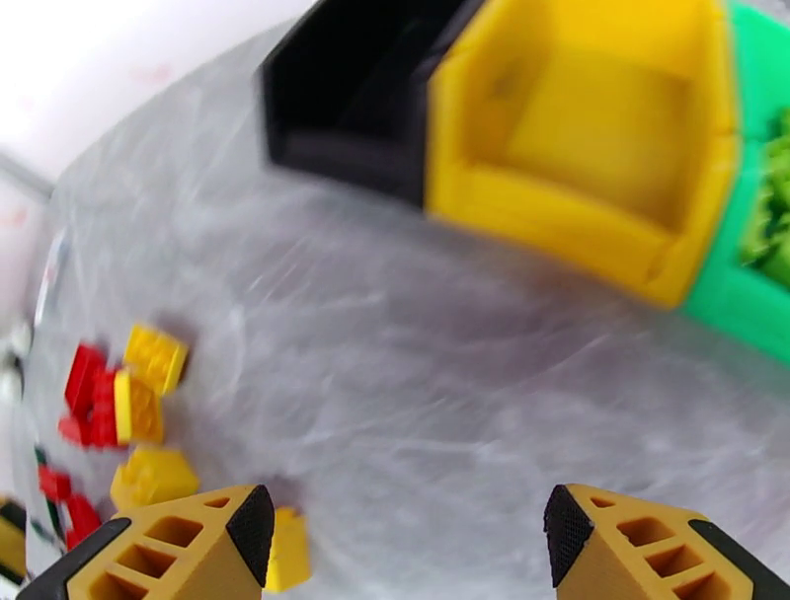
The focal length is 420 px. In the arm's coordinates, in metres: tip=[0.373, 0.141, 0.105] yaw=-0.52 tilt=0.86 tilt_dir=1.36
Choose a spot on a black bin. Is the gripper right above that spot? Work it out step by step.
Black bin: pixel (346, 100)
Spot straight below the gripper: (481, 474)
Error right in the picture: about -0.075 m
Error up in the picture: about 0.235 m
Picture right, in the arm's axes = (cos(yaw), sin(yaw)) = (cos(-0.52), sin(-0.52)) = (0.868, -0.497)
Picture up, in the arm's axes = (-sin(yaw), cos(yaw)) = (0.497, 0.868)
Move = error right * picture right + error up * picture up = -0.075 * (0.868, -0.497) + 0.235 * (0.497, 0.868) = (0.052, 0.241) m
Goal = tip + move = (0.373, 0.141) + (0.052, 0.241) = (0.425, 0.382) m
Distance to move = sqrt(0.052^2 + 0.241^2) = 0.247 m
Lined up (within 0.02 m)? 0.247 >= 0.02, so no
